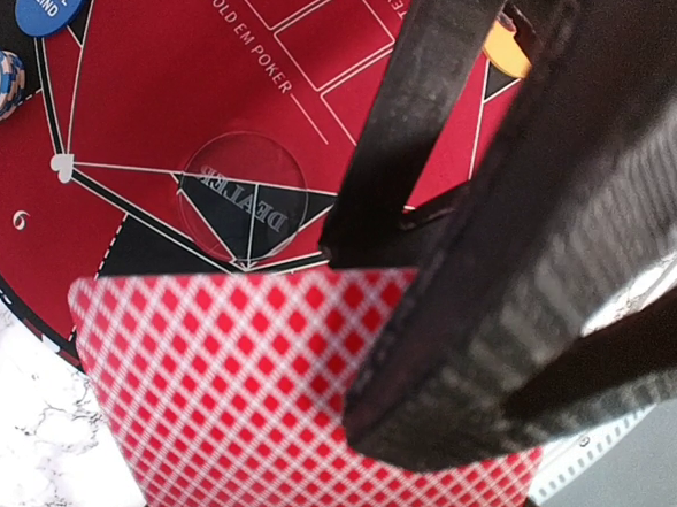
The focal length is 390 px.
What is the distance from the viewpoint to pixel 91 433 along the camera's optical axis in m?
0.205

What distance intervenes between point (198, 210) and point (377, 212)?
12.7 centimetres

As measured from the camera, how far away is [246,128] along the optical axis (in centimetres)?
16.9

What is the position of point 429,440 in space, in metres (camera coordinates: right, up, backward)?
(0.009, -0.018, -0.034)

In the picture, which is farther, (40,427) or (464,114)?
(40,427)

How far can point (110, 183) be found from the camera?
0.168 meters

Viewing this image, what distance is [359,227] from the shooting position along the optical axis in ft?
0.227

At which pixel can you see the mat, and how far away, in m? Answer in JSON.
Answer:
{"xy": [167, 86], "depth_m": 0.160}

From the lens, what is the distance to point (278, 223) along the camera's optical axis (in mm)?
174

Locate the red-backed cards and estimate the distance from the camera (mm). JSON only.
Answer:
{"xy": [246, 409], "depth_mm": 44}

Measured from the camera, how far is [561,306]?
0.024 meters

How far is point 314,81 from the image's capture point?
6.55 inches

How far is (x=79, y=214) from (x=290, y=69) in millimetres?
128

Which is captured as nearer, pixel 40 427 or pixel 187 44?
pixel 187 44

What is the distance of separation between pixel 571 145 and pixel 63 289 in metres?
0.230

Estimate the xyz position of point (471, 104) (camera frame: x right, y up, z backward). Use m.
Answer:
(0.066, 0.074, -0.175)

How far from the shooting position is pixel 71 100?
154 mm

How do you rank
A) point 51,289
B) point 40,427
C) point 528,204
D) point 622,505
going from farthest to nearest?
point 622,505, point 40,427, point 51,289, point 528,204

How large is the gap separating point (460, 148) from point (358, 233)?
133mm
